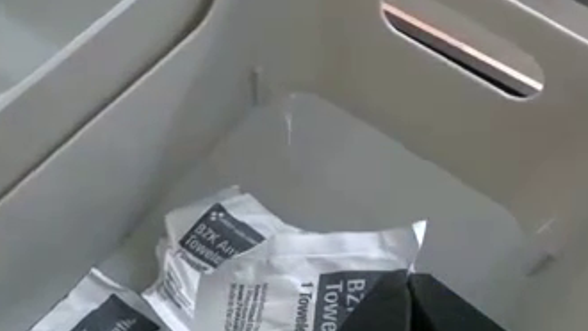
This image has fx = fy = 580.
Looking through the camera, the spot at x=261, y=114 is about 22.8 cm away.
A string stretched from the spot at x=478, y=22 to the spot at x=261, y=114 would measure 9.2 cm.
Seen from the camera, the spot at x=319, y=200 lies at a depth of 21.0 cm.
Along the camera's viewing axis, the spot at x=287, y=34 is 20.8 cm out.
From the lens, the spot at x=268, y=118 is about 22.7 cm away.
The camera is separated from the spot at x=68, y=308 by 18.6 cm.
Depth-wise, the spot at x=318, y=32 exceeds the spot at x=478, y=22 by 3.4 cm.
